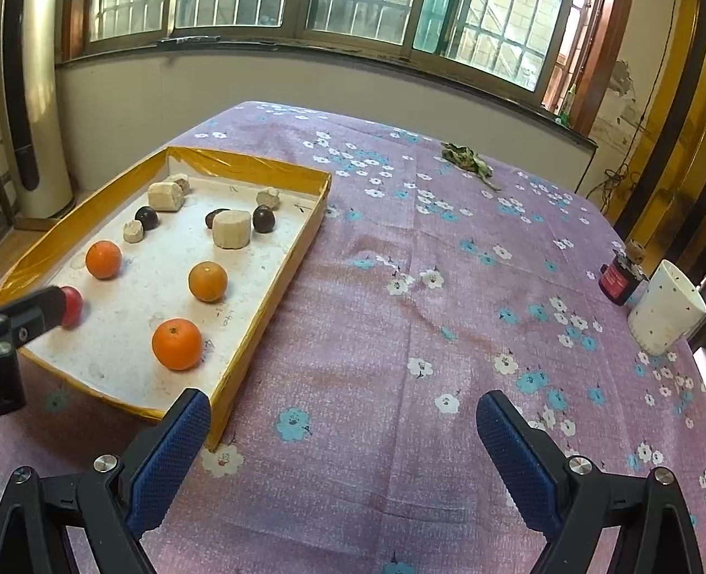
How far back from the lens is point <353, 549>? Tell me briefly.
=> The camera is separated from point <353, 549> by 14.8cm.
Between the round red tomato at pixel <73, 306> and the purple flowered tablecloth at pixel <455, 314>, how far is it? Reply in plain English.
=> Straight-line distance, the purple flowered tablecloth at pixel <455, 314> to the round red tomato at pixel <73, 306>: 32.6cm.
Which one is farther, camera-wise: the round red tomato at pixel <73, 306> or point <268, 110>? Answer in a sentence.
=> Of the two, the round red tomato at pixel <73, 306> and point <268, 110>, the farther is point <268, 110>.
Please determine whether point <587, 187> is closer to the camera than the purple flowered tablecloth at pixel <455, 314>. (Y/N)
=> N
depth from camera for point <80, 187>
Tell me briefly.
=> Point <80, 187> appears at a camera distance of 155.7cm.
